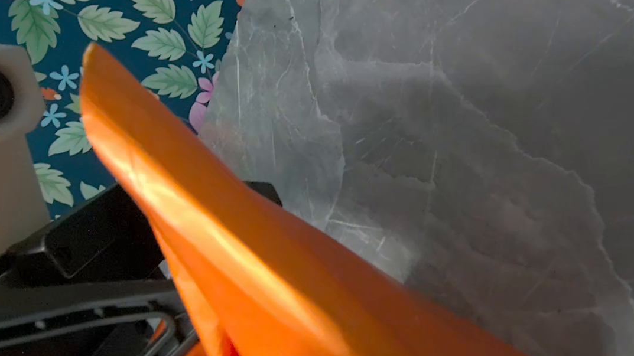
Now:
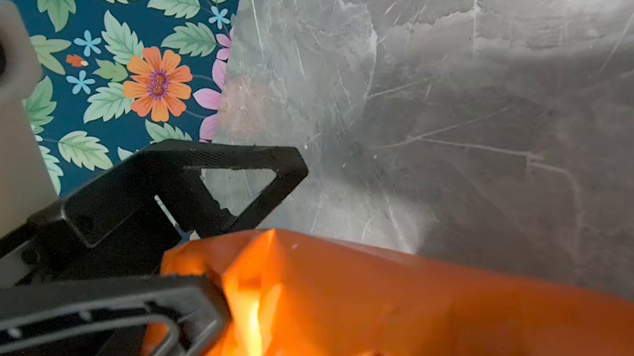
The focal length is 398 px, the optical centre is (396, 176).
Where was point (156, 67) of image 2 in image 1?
hidden
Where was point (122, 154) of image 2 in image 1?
[85, 189]
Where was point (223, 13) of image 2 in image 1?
[209, 58]
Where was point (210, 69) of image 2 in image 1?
[187, 111]
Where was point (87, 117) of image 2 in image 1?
[52, 150]
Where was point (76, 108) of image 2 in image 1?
[42, 141]
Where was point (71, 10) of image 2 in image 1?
[51, 44]
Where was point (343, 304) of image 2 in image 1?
out of view
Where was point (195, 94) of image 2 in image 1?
hidden
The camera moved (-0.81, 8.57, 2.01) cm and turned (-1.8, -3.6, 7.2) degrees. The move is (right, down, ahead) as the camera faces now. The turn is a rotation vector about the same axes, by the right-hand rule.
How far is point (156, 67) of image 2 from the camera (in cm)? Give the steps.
Match in image 1: hidden, so can't triangulate
Estimated depth ≈ 60.8 cm
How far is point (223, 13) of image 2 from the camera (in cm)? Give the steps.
Match in image 1: (209, 58)
Lens distortion: small, but non-square pixels can throw off triangulation
Estimated depth ≈ 65.6 cm
